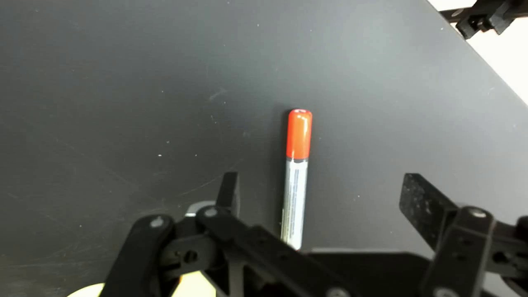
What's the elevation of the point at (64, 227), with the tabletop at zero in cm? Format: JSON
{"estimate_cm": 0.0}

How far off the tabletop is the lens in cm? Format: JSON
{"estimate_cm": 23.4}

